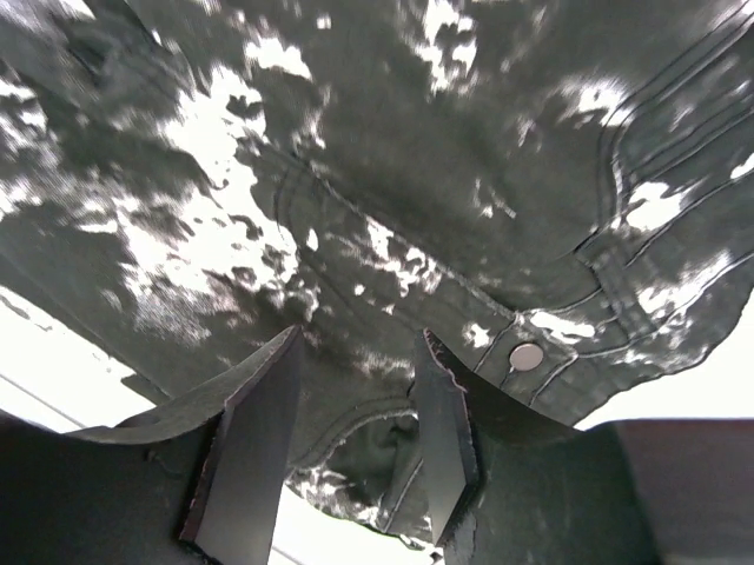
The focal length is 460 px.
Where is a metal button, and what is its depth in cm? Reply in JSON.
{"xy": [526, 356], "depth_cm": 24.8}
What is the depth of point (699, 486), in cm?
3.2
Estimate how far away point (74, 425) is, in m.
0.29
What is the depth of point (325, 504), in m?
0.29
